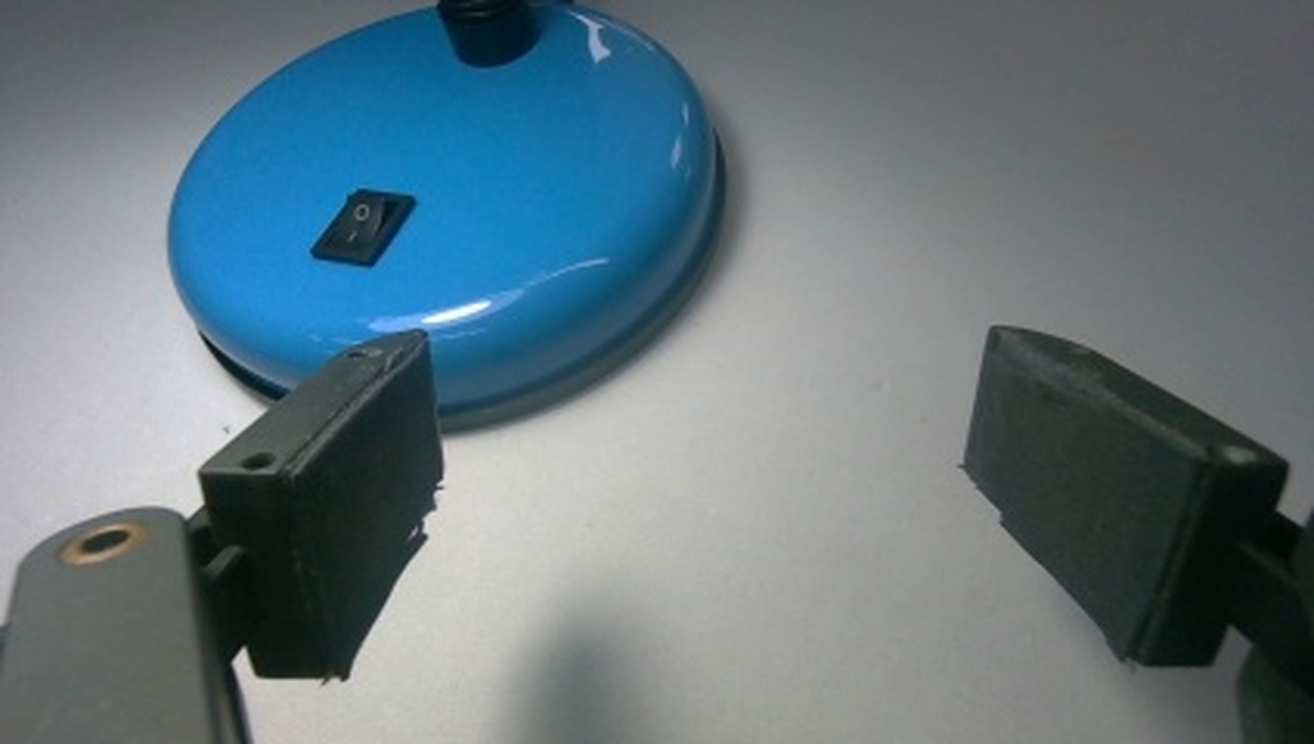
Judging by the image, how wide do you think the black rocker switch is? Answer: 0.8 in
